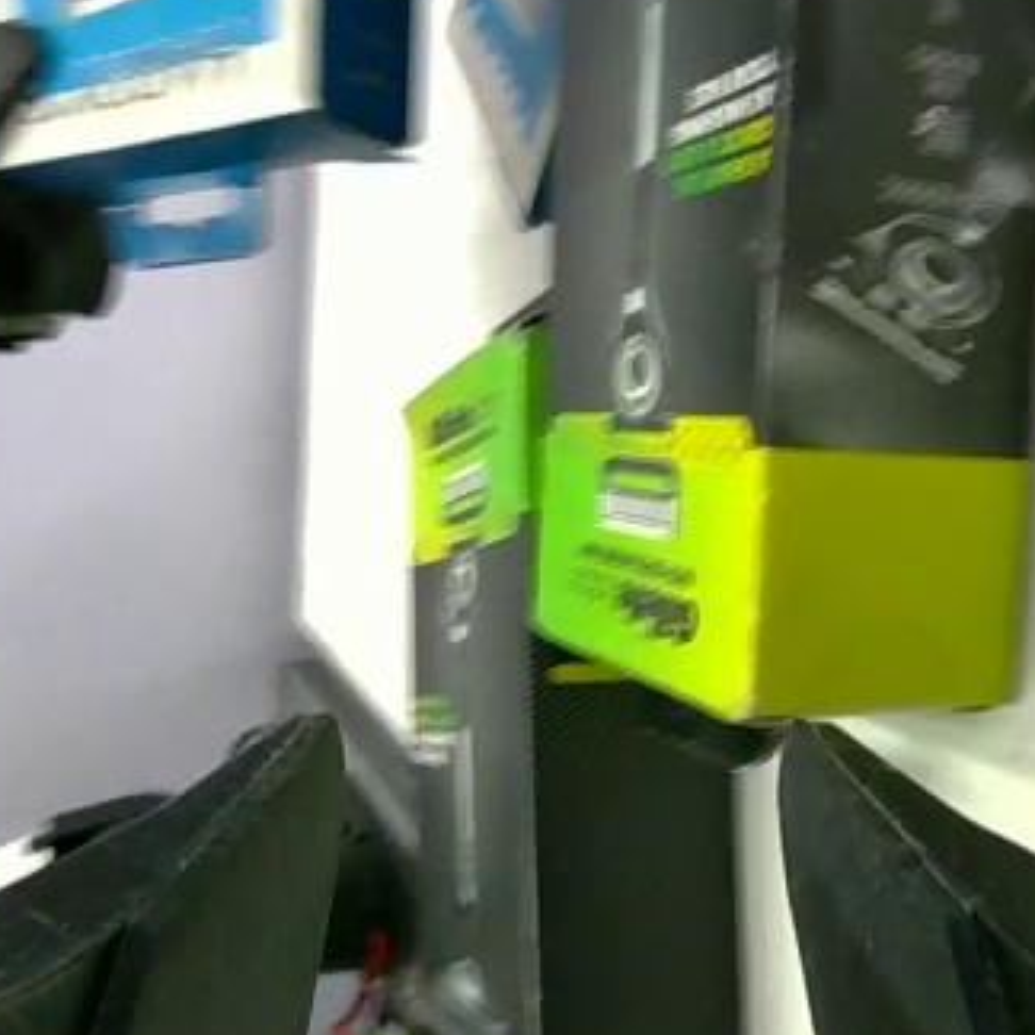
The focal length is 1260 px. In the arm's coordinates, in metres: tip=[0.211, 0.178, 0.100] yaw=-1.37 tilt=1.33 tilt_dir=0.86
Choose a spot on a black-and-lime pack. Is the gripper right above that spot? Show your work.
Black-and-lime pack: pixel (812, 36)
Spot straight below the gripper: (870, 705)
Gap right in the picture ≈ -0.021 m
Gap up in the picture ≈ 0.098 m
Picture right, in the arm's axes = (cos(yaw), sin(yaw)) = (cos(-1.37), sin(-1.37)) = (0.199, -0.980)
Picture up, in the arm's axes = (-sin(yaw), cos(yaw)) = (0.980, 0.199)
Move = gap right × picture right + gap up × picture up = -0.021 × (0.199, -0.980) + 0.098 × (0.980, 0.199) = (0.092, 0.040) m
Target = tip + move = (0.211, 0.178) + (0.092, 0.040) = (0.303, 0.218) m
Distance to move = √(0.092² + 0.040²) = 0.100 m
Lined up (within 0.02 m)? 0.100 ≥ 0.02, so no
